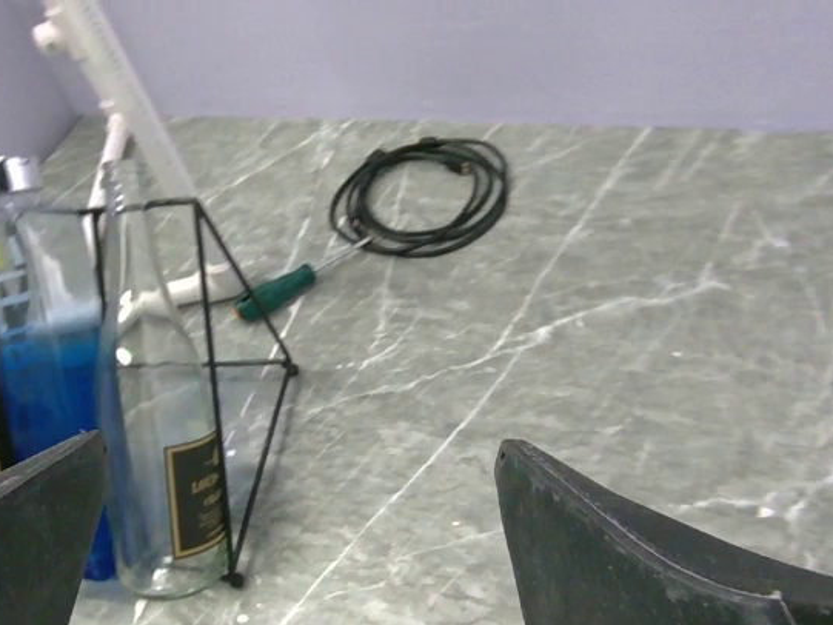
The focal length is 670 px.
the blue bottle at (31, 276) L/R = left
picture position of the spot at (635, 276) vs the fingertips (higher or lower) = higher
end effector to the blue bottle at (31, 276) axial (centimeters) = 26.3
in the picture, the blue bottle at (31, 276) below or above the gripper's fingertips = above
